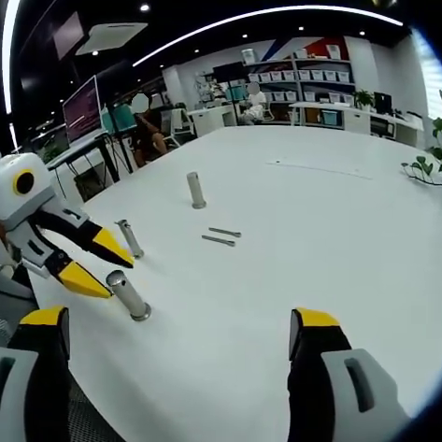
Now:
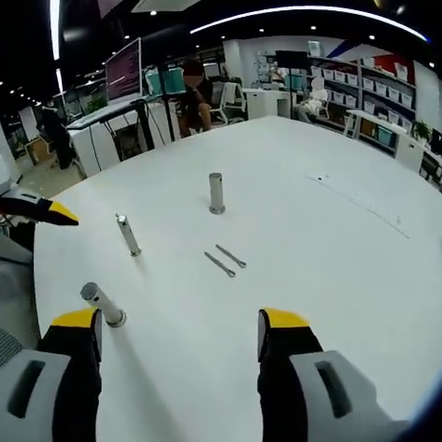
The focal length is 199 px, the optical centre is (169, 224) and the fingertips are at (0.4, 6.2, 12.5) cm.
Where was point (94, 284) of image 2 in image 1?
[120, 271]
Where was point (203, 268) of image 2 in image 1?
[204, 247]
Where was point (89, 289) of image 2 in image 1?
[115, 275]
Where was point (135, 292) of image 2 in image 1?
[151, 285]
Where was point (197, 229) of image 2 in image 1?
[187, 222]
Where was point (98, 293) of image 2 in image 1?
[125, 279]
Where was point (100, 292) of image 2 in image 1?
[125, 277]
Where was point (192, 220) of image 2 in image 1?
[180, 217]
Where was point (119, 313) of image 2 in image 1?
[143, 305]
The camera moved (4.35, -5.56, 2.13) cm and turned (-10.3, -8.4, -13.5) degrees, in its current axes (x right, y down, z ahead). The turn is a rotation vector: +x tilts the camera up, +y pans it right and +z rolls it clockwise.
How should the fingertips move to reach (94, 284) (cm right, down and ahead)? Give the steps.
Match in image 1: (120, 271)
Lens distortion: too large to triangulate
Estimated depth ~ 17.0 cm
Right of the camera ~ -7.0 cm
Down from the camera ~ 5.6 cm
From the fingertips = (right, down, depth) - fingertips = (-7.0, 5.6, 17.0) - (0.4, 6.2, 12.5) = (-7.4, -0.6, 4.5) cm
Would the fingertips close on that exact spot? no
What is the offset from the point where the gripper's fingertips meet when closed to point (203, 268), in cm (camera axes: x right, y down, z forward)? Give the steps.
Match in image 1: (204, 247)
Lens distortion: small
Corrected for the turn = (204, 247) rotated by (10.3, 8.4, 13.5) degrees = (232, 223)
Disparity in y = 223 - 268 = -45 px
Pixels from centre = 223 - 224 = -1 px
Depth = (focal length * move down - pixels from centre * move ahead) / disparity = (199 * (-5.56) - (-1) * 2.13) / (-45) = (-1106.44 - (-2.13)) / (-45) = -1104.31 / (-45) = 24.5 cm
Right of the camera ~ 4.3 cm
Down from the camera ~ 5.6 cm
From the fingertips = (right, down, depth) - fingertips = (4.3, 5.6, 24.5) - (0.4, 6.2, 12.5) = (3.9, -0.6, 12.0) cm
Would the fingertips close on that exact spot? no
